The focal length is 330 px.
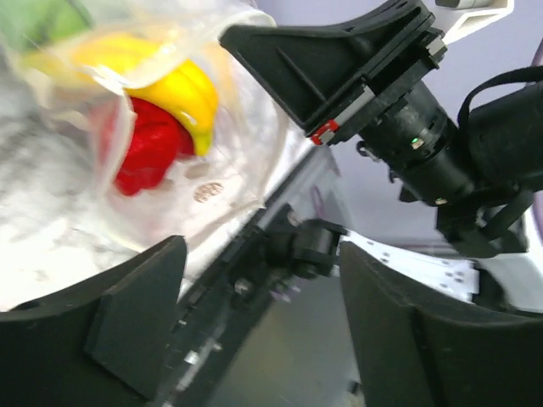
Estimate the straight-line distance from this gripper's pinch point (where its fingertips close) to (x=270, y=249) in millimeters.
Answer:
410

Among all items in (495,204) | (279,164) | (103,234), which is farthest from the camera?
(279,164)

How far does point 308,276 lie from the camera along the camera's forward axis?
1.640 ft

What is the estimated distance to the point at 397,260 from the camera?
0.473 m

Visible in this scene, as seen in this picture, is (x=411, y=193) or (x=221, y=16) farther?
(x=411, y=193)

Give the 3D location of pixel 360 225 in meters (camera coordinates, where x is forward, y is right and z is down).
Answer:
(0.868, 0.226, 0.046)

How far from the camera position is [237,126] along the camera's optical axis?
0.554m

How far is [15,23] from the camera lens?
0.921ft

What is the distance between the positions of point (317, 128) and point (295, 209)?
1.486ft

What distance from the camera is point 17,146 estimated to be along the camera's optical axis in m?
0.319

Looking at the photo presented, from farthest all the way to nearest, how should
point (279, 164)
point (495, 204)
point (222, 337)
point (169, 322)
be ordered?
point (279, 164) > point (222, 337) > point (495, 204) > point (169, 322)

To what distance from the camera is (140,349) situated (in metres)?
0.102

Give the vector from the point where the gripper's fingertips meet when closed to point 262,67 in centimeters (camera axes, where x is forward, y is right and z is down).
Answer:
(6.8, -0.1, -11.1)

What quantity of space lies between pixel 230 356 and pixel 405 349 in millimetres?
497

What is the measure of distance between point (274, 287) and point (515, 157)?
457 mm

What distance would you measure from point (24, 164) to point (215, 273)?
0.918 ft

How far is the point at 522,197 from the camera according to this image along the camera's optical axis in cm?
23.9

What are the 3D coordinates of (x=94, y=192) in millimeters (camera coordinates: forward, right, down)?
(373, -203, -17)

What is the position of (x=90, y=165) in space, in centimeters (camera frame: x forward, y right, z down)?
(37.1, -20.7, -4.7)

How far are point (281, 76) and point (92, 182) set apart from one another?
0.873 feet

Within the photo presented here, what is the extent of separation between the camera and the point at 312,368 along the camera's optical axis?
0.693m

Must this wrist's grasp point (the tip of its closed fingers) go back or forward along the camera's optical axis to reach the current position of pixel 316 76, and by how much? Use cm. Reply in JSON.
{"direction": "forward", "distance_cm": 6.5}

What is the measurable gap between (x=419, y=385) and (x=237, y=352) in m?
0.510

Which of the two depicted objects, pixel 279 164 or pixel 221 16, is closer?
pixel 221 16

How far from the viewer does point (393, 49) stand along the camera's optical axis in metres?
0.194

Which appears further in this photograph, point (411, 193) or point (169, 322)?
point (411, 193)

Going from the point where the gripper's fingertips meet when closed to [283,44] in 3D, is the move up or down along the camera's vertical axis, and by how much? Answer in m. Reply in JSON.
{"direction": "up", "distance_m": 0.121}
